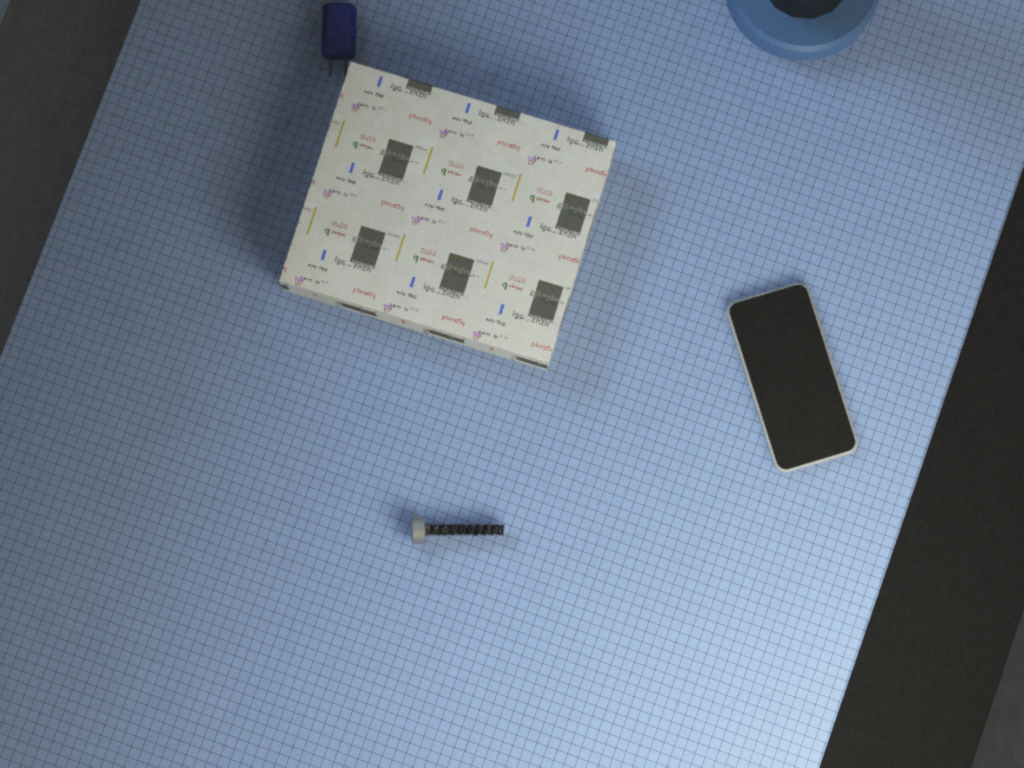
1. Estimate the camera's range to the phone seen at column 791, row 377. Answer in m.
1.97
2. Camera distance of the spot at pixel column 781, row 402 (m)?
1.96
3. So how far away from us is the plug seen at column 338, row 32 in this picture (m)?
1.98
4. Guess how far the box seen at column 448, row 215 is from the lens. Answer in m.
1.94
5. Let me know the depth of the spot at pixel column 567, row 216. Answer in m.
1.94
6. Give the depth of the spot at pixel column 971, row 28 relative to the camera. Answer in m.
2.01
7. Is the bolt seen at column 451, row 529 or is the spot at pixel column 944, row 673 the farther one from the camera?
spot at pixel column 944, row 673
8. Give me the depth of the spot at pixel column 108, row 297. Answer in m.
1.98
